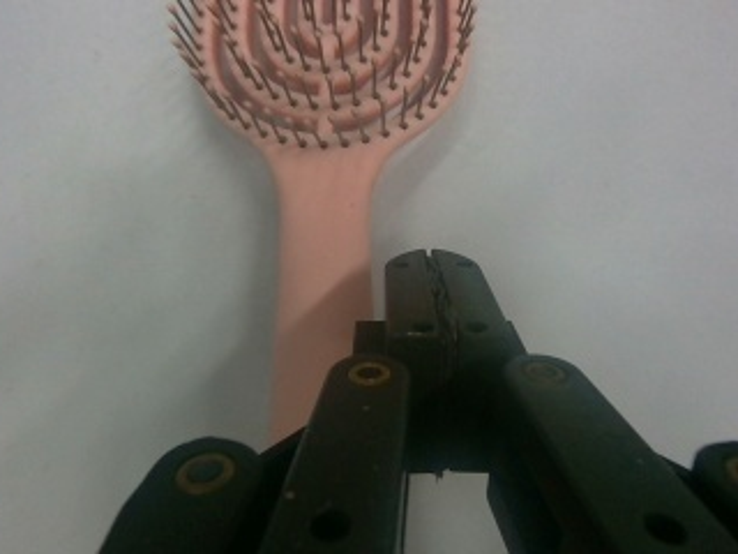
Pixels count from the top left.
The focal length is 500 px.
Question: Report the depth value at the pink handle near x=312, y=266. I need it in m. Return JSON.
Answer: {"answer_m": 0.10}

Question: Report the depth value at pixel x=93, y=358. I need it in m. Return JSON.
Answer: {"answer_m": 0.14}

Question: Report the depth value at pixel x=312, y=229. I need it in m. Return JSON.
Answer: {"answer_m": 0.10}

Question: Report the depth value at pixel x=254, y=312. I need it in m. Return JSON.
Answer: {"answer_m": 0.14}

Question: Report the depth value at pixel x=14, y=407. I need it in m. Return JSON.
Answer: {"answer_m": 0.14}

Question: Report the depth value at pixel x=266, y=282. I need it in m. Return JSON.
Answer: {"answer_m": 0.14}

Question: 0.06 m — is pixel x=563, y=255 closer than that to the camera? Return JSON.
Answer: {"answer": false}

